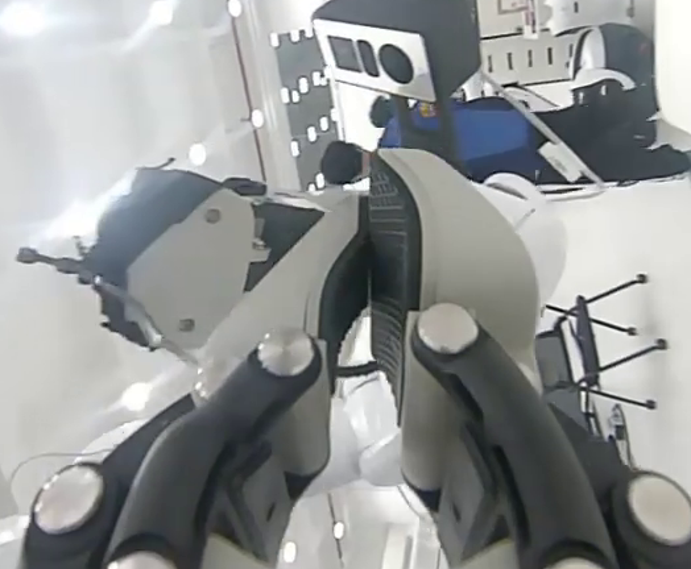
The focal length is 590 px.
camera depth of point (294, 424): 0.1 m
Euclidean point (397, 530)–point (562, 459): 6.7 m
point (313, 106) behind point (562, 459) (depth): 7.7 m
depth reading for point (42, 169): 5.2 m
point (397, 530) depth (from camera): 6.3 m
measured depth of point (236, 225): 0.2 m
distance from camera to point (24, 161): 5.1 m
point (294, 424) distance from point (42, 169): 5.9 m
